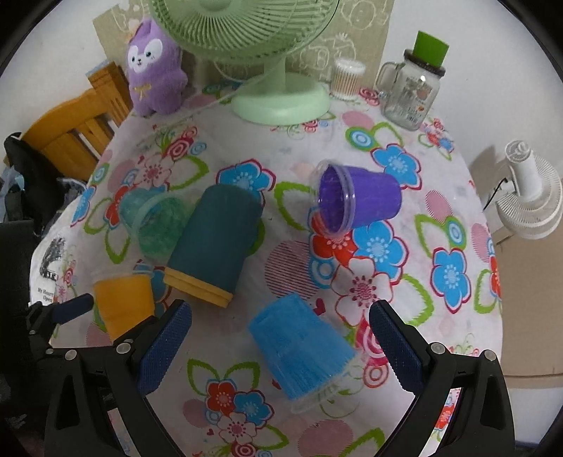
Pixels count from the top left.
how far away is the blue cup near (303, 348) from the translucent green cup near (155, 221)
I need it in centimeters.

Roughly 17.2 cm in a straight line.

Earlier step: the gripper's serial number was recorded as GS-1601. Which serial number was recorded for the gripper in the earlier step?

The serial number recorded for the gripper was GS-1601.

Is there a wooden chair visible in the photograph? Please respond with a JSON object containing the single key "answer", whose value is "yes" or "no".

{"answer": "yes"}

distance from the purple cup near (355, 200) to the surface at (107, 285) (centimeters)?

~23.3 cm

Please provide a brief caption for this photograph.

Cups on a floral tablecloth

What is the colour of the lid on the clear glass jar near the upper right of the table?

The lid of the glass jar is green.

